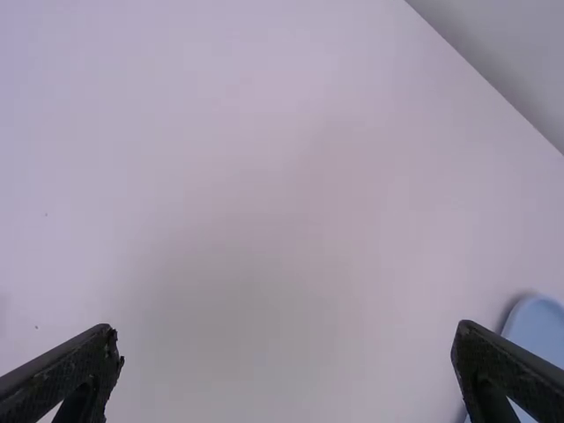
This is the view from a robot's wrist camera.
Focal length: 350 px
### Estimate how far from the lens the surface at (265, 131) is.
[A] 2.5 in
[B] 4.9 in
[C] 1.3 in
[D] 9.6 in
D

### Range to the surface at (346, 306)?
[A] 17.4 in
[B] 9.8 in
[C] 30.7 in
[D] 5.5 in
B

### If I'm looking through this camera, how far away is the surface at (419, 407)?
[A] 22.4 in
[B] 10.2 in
B

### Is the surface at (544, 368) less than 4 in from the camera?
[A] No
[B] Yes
B

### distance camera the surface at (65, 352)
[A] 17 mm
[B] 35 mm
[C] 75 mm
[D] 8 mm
C

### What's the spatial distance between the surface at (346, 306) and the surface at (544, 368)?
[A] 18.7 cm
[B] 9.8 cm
A

